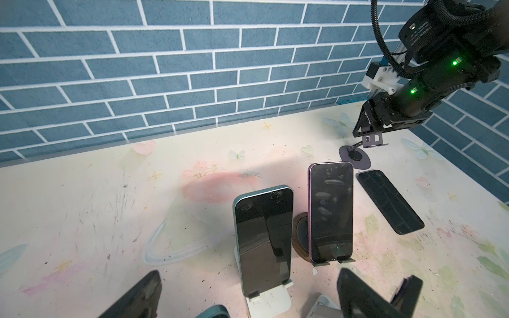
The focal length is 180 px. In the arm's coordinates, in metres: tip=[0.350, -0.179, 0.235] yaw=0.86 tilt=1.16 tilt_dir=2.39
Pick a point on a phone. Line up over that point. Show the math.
Phone: pixel (390, 201)
Going straight down, the gripper lands at: (233, 308)
Gap right in the image ≈ 0.342 m
Gap up in the image ≈ 0.182 m
Image right, in the arm's axes = (cos(yaw), sin(yaw)) = (cos(0.86), sin(0.86)) = (0.652, 0.758)
Image up, in the arm's axes = (-sin(yaw), cos(yaw)) = (-0.758, 0.652)
Move = gap right × image right + gap up × image up = 0.342 × (0.652, 0.758) + 0.182 × (-0.758, 0.652) = (0.085, 0.378) m
New position = tip + move = (0.350, -0.179) + (0.085, 0.378) = (0.435, 0.199) m
Distance to move = √(0.085² + 0.378²) = 0.387 m
Lined up to begin with (within 0.02 m)? 0.387 ≥ 0.02, so no
